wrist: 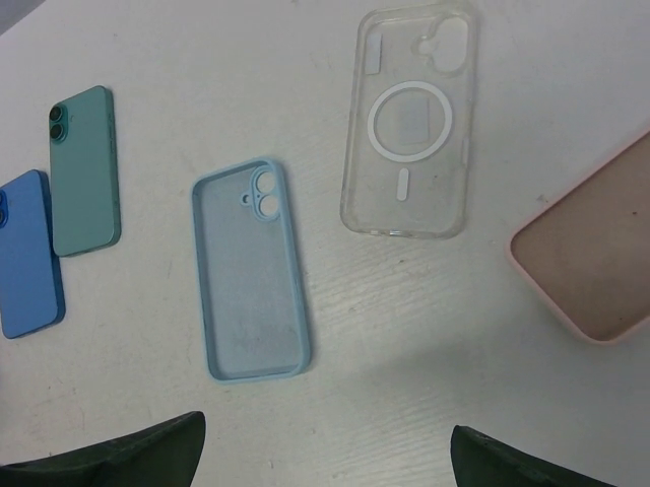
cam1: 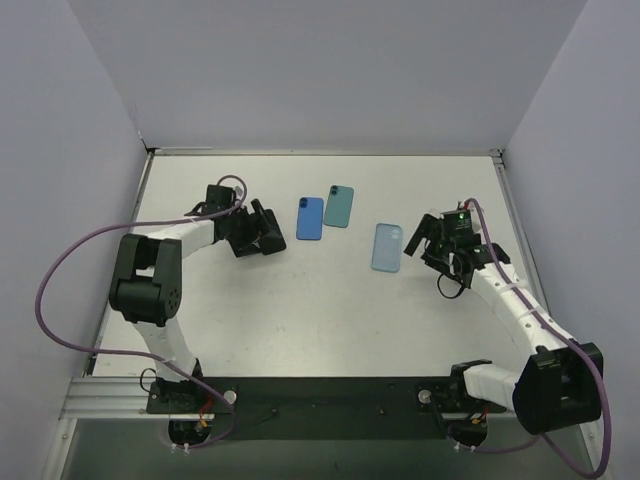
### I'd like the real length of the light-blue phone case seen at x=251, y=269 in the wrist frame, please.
It's 14.4 cm long.

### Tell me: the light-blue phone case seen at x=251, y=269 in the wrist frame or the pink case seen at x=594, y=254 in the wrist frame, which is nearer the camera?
Looks like the pink case.

